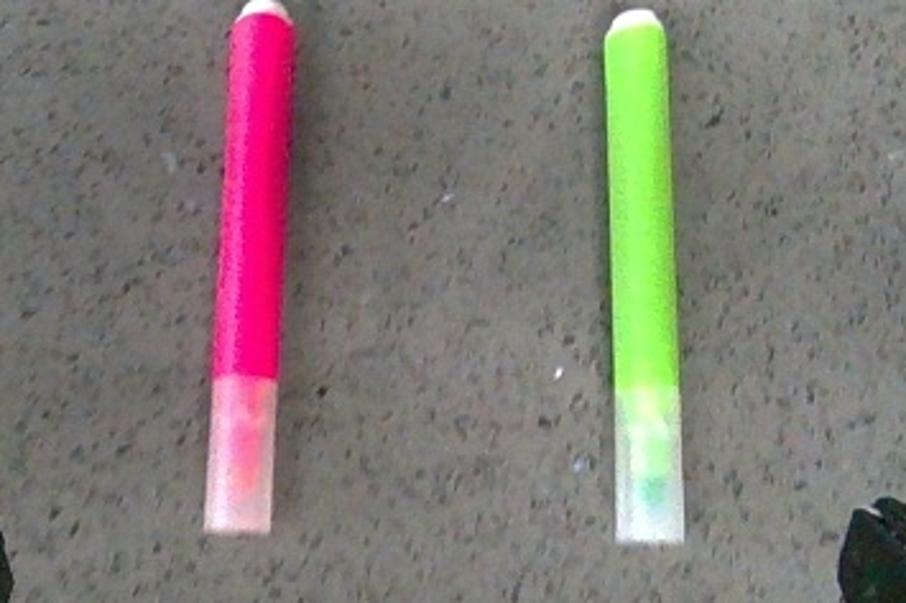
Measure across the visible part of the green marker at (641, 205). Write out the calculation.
Real span ≈ 12.7 cm
Edge pixels: (637, 11), (650, 542)
Span in the image = √((650 - 637)² + (542 - 11)²) = 531 px
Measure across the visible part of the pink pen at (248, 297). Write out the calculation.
Real span ≈ 12.7 cm
Edge pixels: (237, 531), (263, 0)
Span in the image = √((263 - 237)² + (531 - 0)²) = 532 px
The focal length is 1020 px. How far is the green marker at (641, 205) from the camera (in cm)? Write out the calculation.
Depth = focal length × real span / span in the image = 1020 × 12.7 / 531 = 24.4 cm
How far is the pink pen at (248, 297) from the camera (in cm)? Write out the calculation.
Depth = focal length × real span / span in the image = 1020 × 12.7 / 532 = 24.3 cm
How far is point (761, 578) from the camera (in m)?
0.231
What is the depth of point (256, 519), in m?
0.226
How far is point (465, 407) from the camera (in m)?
0.241
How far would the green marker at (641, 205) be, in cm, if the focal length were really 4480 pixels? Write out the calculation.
Depth = focal length × real span / span in the image = 4480 × 12.7 / 531 = 107.1 cm
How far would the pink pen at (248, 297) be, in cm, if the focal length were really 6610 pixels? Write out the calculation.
Depth = focal length × real span / span in the image = 6610 × 12.7 / 532 = 157.8 cm
